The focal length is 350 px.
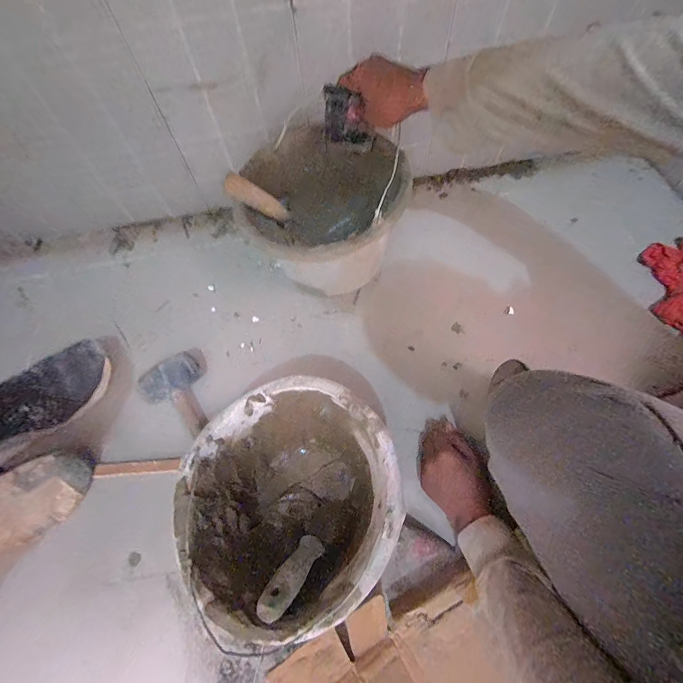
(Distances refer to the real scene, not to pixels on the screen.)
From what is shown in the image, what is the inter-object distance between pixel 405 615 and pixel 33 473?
0.54m

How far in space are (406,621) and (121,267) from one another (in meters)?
0.83

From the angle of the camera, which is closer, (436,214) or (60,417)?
(60,417)

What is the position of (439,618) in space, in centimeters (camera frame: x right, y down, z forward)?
(12.5, 35.4, 45.2)

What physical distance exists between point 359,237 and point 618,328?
1.619 ft

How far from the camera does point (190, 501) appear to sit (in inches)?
15.45

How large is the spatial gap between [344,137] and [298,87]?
5.61 inches

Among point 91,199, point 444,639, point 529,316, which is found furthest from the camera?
point 91,199

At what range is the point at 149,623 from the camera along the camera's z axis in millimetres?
723

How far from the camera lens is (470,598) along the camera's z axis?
406 mm

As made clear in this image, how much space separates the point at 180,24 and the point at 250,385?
55.9cm

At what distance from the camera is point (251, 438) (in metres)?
0.48

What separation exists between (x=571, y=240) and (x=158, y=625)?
1.16m

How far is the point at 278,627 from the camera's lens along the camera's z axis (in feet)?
1.09

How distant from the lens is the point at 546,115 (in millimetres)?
325

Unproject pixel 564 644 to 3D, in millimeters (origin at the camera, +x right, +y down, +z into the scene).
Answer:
(207, 281, 328)

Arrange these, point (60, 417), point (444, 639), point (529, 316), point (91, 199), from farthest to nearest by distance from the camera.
point (91, 199), point (529, 316), point (60, 417), point (444, 639)

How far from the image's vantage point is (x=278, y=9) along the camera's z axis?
1.713ft

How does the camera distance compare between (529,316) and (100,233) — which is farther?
(100,233)

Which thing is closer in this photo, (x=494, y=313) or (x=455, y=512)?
(x=455, y=512)

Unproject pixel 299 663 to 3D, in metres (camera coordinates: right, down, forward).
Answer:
(-0.047, 0.359, 0.394)

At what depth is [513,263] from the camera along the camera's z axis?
71.5cm

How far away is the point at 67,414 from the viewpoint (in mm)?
583
